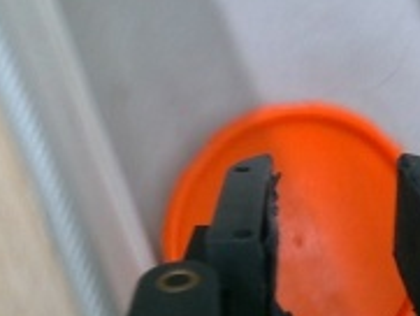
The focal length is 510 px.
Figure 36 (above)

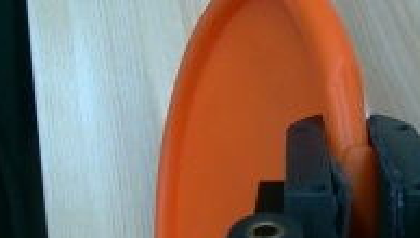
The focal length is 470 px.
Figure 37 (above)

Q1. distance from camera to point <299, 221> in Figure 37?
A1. 76 millimetres

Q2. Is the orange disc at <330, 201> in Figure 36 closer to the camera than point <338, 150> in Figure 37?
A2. no

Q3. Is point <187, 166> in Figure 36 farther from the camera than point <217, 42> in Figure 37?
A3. yes

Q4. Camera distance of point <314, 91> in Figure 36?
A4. 289 millimetres

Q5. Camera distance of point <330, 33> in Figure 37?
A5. 114 millimetres

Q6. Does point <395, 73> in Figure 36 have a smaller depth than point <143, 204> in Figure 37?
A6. no

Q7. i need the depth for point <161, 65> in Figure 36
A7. 288 millimetres

